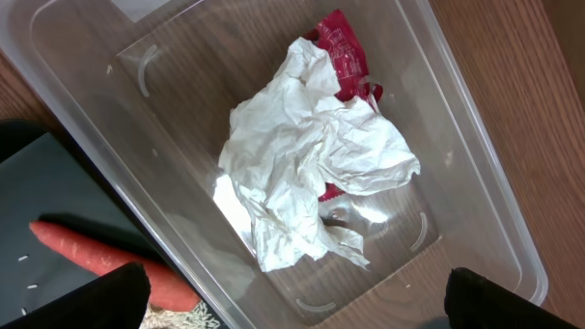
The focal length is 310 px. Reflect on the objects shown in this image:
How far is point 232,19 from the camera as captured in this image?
0.242 metres

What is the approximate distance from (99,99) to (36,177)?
0.240 feet

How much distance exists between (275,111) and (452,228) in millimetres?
218

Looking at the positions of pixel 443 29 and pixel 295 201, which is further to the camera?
pixel 443 29

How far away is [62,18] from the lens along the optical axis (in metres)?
0.221

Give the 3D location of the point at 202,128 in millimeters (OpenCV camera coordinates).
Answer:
(-71, -28, 251)

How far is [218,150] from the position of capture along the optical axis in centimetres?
25.5

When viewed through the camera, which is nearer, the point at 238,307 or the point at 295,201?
the point at 295,201

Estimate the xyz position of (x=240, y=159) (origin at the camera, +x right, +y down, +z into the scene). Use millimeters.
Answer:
(-37, -3, 226)

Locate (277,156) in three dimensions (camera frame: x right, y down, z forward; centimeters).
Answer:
(-1.0, -0.5, 22.3)

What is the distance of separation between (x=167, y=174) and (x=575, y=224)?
42.5 cm

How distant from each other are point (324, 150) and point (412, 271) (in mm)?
171

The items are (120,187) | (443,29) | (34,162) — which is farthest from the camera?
(443,29)

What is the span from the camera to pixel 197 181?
0.256 m

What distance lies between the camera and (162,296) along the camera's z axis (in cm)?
23.8

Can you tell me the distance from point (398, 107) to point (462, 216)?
0.131 metres

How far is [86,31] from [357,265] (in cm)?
29.0

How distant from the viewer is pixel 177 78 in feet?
0.793

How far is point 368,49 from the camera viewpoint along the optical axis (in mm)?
263

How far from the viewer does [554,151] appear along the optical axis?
314mm

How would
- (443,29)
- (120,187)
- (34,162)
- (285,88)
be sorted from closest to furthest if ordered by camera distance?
1. (120,187)
2. (285,88)
3. (34,162)
4. (443,29)

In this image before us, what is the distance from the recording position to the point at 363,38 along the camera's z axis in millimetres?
261

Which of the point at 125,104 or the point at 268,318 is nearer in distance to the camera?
the point at 125,104
